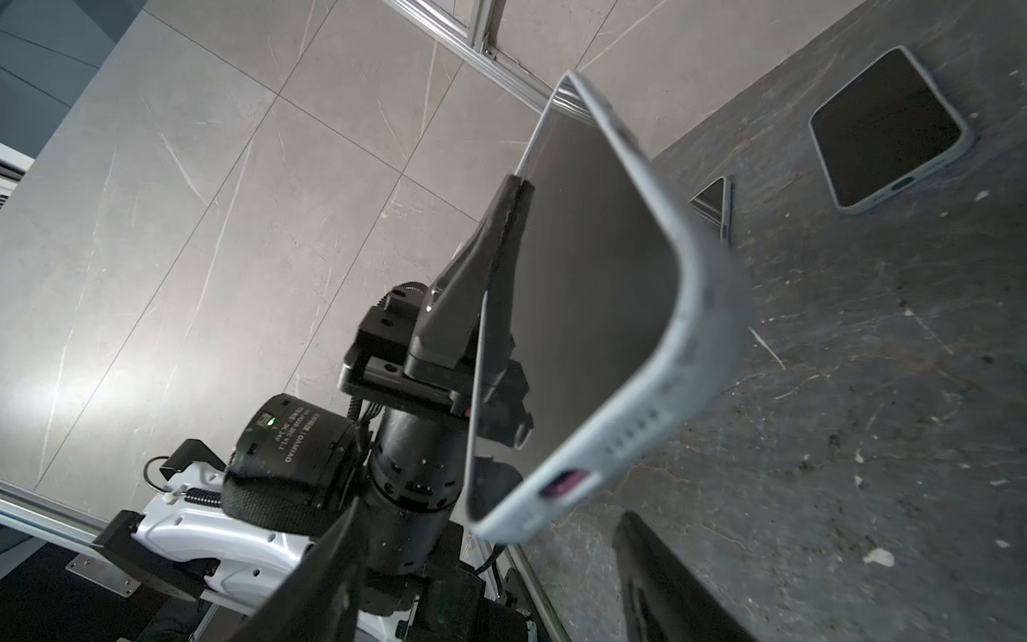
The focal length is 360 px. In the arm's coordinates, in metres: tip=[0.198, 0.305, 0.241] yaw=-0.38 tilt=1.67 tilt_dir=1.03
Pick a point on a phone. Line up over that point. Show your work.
Phone: at (889, 130)
Spot straight below the gripper: below the image
Gap right in the image ≈ 0.280 m
Gap up in the image ≈ 0.234 m
Image right, in the arm's axes = (cos(yaw), sin(yaw)) = (cos(-0.38), sin(-0.38)) = (0.929, -0.371)
Image up, in the arm's axes = (-sin(yaw), cos(yaw)) = (0.371, 0.929)
Move = gap right × image right + gap up × image up = 0.280 × (0.929, -0.371) + 0.234 × (0.371, 0.929) = (0.347, 0.114) m
Target = tip + move = (0.198, 0.305) + (0.347, 0.114) = (0.545, 0.419) m
Distance to move = √(0.347² + 0.114²) = 0.365 m
Lined up before the move (within 0.02 m)? 0.365 ≥ 0.02, so no
